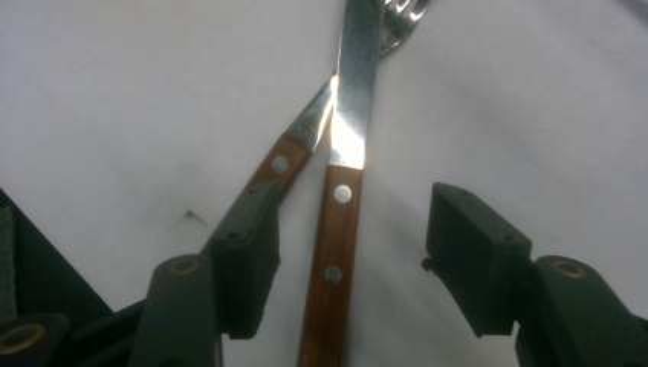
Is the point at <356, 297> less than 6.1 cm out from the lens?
No.

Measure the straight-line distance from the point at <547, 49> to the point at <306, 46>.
Around 9.3 cm, point to point.

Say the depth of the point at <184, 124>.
The depth is 12.9 cm.

